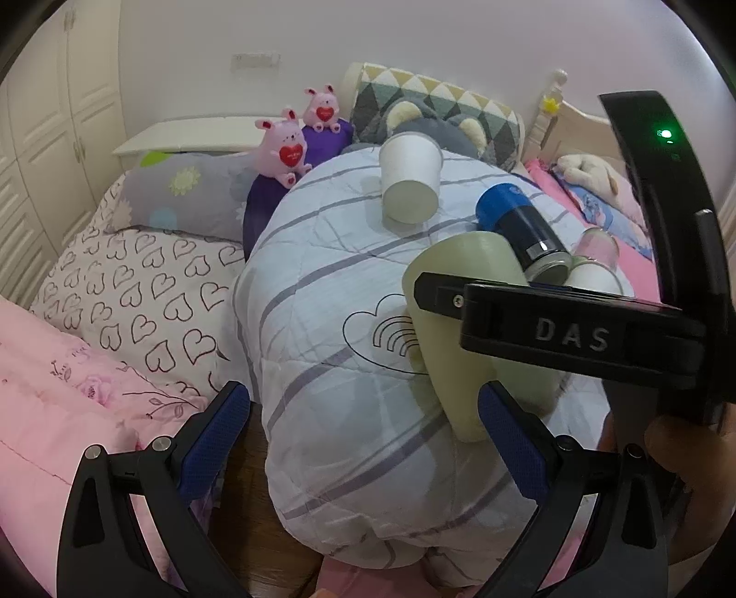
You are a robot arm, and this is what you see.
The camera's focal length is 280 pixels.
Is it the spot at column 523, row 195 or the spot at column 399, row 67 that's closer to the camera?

the spot at column 523, row 195

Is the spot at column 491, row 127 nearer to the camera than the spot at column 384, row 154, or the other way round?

the spot at column 384, row 154

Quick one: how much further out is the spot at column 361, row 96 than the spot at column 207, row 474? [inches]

around 30.4 inches

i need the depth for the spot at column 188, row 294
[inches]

around 25.9 inches

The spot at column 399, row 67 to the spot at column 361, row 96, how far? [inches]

around 10.5 inches

